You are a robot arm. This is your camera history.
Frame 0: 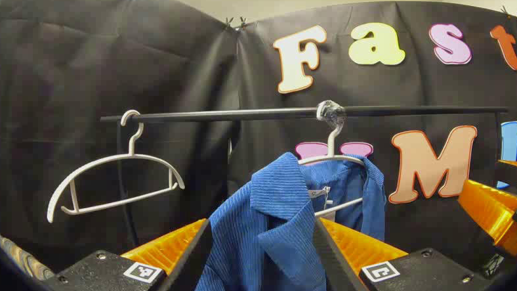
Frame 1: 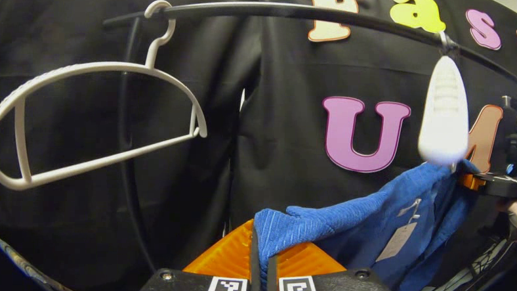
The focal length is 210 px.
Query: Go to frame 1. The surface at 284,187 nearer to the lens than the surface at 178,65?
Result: no
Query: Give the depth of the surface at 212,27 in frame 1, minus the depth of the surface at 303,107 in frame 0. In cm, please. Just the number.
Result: -25.5
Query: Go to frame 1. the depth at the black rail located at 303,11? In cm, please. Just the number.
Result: 16.3
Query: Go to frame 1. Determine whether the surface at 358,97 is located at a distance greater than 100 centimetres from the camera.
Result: no
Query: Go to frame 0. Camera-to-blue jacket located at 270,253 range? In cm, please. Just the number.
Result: 20.1
